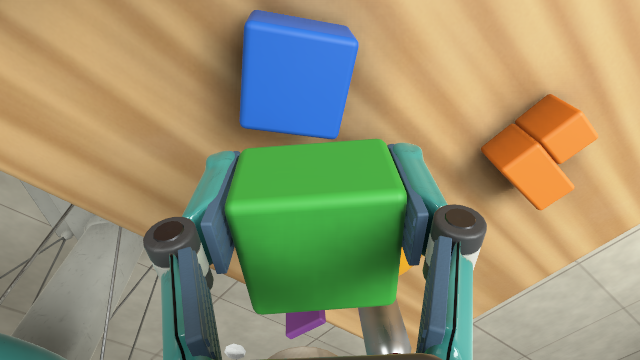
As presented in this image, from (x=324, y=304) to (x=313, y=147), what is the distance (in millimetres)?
63

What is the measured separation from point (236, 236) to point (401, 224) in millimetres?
55

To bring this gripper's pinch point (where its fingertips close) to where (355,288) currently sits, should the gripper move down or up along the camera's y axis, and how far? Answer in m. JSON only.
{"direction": "down", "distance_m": 0.039}

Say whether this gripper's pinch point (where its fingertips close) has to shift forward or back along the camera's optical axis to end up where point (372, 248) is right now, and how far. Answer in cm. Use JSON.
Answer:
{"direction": "back", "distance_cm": 1.7}

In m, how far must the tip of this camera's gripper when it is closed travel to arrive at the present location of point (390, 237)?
0.037

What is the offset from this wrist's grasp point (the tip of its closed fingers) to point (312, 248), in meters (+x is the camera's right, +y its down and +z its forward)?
(-0.001, 0.021, -0.019)

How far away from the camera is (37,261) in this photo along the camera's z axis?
53.11 inches

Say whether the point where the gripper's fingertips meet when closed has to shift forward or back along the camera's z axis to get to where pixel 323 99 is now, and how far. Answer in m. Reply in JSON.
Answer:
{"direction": "forward", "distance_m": 0.055}

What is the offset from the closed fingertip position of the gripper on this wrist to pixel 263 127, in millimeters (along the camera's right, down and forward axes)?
(-31, -34, 62)

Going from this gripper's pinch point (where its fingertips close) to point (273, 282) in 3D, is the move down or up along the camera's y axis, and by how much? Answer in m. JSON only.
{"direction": "down", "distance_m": 0.036}

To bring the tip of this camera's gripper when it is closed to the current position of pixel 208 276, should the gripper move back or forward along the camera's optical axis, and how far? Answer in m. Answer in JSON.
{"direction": "back", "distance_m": 0.026}

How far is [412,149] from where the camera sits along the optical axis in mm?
132

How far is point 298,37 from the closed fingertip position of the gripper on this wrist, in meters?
0.084

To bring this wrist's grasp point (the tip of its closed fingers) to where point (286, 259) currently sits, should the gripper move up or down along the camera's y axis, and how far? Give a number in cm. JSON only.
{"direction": "down", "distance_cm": 2.5}

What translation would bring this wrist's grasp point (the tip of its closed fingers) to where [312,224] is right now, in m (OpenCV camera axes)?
(-0.001, 0.012, -0.025)

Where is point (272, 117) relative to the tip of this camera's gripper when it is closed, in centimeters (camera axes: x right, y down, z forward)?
(-2.5, -3.9, 5.9)

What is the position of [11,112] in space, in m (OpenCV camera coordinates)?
(-0.203, -0.044, 0.223)

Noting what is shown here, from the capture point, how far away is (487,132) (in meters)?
0.258

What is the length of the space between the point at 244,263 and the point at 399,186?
61mm

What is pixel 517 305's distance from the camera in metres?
1.772
